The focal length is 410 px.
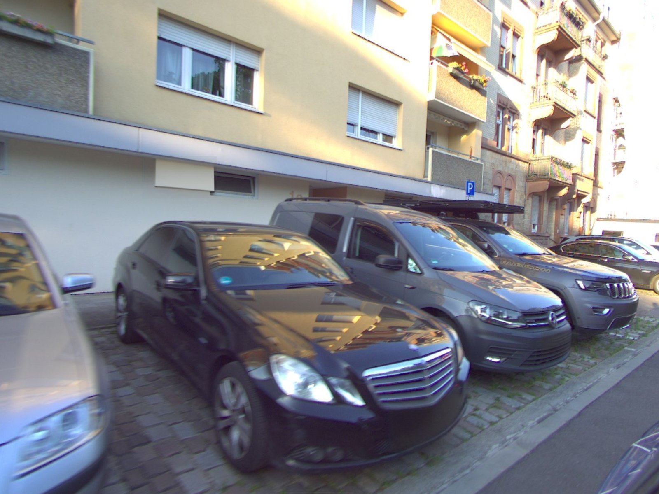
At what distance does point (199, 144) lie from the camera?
25.4 ft

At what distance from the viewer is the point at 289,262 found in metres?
4.90

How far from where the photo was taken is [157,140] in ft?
23.7

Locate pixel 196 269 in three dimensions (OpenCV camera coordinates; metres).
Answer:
(-1.35, 0.22, 4.11)

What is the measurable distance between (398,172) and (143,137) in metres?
7.96

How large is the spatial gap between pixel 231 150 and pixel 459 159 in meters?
9.21

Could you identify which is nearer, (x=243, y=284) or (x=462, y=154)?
(x=243, y=284)

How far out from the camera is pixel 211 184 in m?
8.88

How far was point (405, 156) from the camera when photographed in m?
13.1

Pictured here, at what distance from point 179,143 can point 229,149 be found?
1.03 metres

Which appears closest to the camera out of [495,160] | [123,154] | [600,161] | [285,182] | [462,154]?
[123,154]

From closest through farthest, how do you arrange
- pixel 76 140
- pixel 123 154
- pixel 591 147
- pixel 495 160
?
pixel 76 140, pixel 123 154, pixel 495 160, pixel 591 147

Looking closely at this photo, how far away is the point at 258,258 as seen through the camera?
466cm

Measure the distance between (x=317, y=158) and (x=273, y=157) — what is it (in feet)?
6.40

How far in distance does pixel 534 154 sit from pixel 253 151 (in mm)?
15916

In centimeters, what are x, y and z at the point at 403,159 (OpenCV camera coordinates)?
(234, -265, 1300)

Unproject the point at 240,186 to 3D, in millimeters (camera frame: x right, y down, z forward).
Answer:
(-2067, -1344, 9390)

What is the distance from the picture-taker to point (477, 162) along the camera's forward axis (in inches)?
604

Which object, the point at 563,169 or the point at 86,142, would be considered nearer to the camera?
the point at 86,142

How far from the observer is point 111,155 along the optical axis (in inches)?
292

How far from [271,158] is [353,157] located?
3.31 metres

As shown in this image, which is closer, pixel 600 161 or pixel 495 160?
pixel 495 160

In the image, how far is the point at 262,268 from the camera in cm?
472
